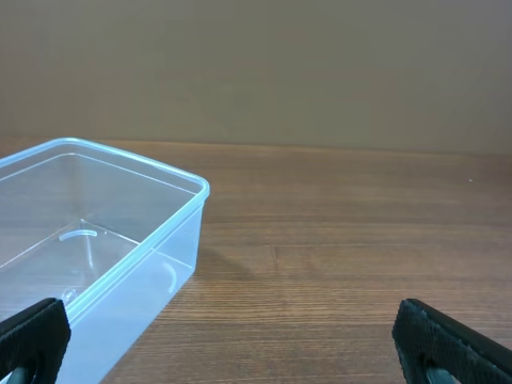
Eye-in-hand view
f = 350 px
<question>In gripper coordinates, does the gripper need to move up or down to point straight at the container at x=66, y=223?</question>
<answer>down</answer>
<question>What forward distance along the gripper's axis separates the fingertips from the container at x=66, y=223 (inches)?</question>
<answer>10.0 inches</answer>
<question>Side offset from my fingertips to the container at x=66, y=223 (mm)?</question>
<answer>184 millimeters left</answer>
